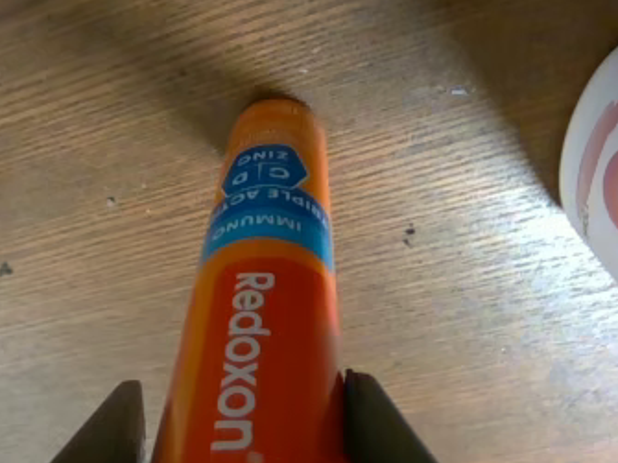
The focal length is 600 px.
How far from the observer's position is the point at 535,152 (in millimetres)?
182

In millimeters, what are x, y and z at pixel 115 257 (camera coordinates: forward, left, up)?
(193, 64, -9)

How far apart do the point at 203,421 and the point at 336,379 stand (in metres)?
0.02

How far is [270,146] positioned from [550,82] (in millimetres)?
85

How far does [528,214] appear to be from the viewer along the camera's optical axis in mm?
194

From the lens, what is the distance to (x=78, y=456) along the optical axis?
0.220ft

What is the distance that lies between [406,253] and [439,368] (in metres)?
0.05

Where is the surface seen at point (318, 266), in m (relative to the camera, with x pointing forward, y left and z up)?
(0.105, -0.001, -0.006)

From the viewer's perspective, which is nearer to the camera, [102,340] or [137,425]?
[137,425]

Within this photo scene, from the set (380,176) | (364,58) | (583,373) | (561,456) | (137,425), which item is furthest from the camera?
(561,456)

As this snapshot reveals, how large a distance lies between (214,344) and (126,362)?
148mm

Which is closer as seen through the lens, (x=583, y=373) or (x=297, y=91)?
(x=297, y=91)

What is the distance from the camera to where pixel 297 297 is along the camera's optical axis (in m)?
0.10

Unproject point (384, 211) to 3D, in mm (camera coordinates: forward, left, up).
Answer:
(190, -22, 6)

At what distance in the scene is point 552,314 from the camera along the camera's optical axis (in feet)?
0.71

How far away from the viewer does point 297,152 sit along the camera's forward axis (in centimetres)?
13.6

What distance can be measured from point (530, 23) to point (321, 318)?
0.11m

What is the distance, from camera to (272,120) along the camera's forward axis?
0.15 meters

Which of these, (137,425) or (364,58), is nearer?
(137,425)

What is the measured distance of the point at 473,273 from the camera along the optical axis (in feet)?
0.67

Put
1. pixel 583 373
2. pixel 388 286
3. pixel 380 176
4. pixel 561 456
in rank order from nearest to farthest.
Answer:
pixel 380 176 → pixel 388 286 → pixel 583 373 → pixel 561 456

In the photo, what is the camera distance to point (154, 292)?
20.2 centimetres
